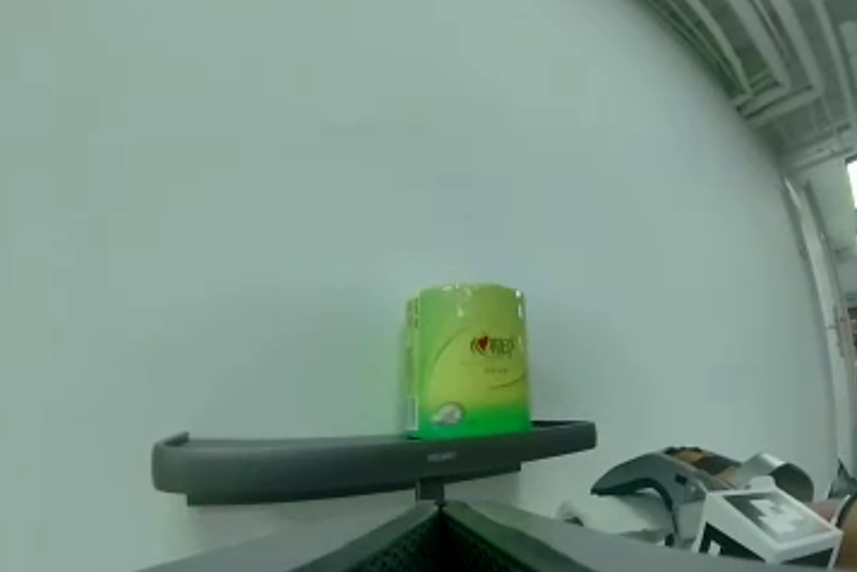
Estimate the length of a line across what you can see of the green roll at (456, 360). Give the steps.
Physical size ~ 8.5 cm
Endpoints: (404, 360), (526, 360)
Size in the image = 526 - 404 = 122 px
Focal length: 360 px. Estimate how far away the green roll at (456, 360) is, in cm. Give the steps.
Depth = focal length * physical size / size in the image = 360 * 8.5 / 122 = 25.1 cm
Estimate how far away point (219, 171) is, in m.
0.252
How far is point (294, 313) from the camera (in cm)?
26.2
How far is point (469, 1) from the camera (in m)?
0.465
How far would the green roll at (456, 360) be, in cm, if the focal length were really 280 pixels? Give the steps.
Depth = focal length * physical size / size in the image = 280 * 8.5 / 122 = 19.5 cm
